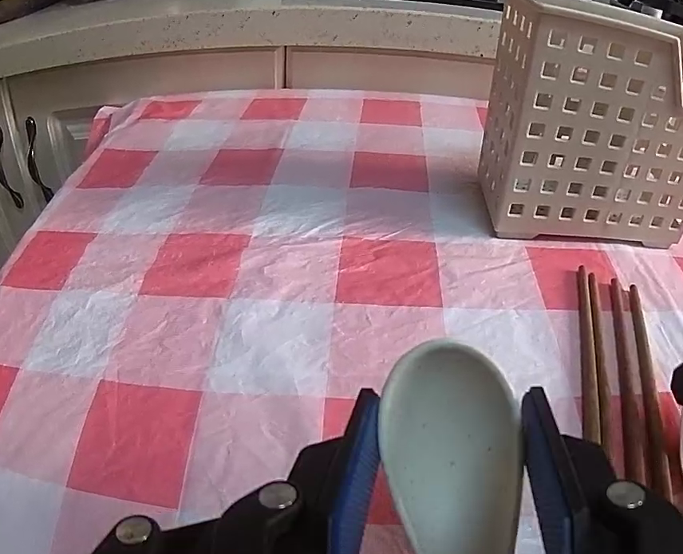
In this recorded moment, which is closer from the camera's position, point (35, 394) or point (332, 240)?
point (35, 394)

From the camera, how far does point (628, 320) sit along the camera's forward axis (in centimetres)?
24.0

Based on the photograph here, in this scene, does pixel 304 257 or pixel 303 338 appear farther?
pixel 304 257

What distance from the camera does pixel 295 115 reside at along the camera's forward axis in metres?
0.441

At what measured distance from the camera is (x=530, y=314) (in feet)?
0.805

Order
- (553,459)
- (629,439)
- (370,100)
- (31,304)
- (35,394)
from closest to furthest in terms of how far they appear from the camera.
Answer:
(553,459)
(629,439)
(35,394)
(31,304)
(370,100)

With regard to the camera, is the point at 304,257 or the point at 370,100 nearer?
the point at 304,257

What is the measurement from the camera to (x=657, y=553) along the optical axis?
0.053 m

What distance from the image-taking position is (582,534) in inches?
2.57

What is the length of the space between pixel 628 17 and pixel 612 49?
8.5cm

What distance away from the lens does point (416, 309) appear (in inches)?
9.87

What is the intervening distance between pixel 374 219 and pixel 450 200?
0.058m

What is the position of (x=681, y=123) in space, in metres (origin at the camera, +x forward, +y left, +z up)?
(0.226, -0.192, 0.093)

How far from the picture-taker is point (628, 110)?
230 mm

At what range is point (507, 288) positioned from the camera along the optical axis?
26.2 cm

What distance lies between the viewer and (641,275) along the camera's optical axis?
26.8cm

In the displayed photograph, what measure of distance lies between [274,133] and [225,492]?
0.311 meters

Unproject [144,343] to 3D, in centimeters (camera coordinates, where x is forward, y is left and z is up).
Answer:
(23.5, 10.2, -3.2)

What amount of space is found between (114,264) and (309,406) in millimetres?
160

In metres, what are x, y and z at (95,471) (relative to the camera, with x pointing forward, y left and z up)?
(0.182, 0.110, -0.080)

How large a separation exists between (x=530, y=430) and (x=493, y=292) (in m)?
0.160

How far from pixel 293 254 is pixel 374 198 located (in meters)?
0.079

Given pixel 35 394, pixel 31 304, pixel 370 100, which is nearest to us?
pixel 35 394
